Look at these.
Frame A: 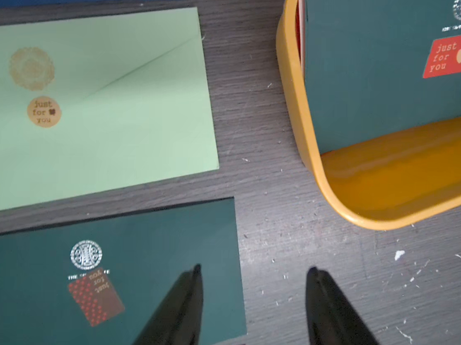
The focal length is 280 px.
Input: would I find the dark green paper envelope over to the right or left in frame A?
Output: right
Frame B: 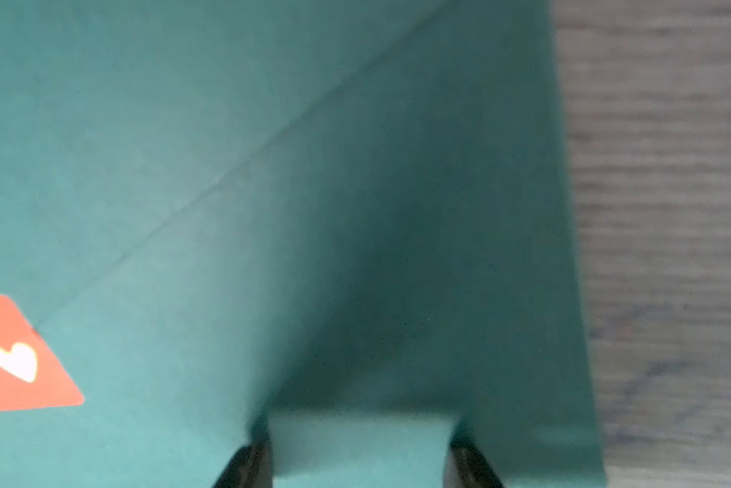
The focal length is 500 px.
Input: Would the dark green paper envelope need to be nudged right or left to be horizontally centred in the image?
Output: right
